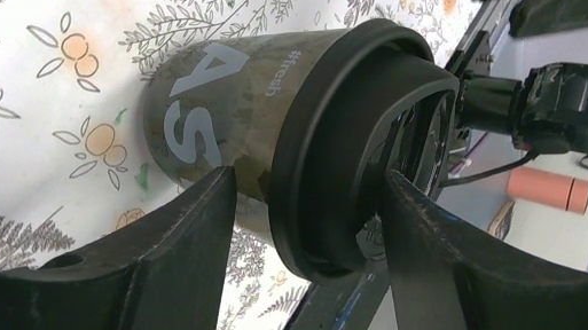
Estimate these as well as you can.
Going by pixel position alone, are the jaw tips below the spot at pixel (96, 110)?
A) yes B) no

A

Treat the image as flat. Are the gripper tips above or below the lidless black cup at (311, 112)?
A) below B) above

A

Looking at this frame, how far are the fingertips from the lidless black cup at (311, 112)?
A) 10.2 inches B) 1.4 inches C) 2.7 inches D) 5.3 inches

B

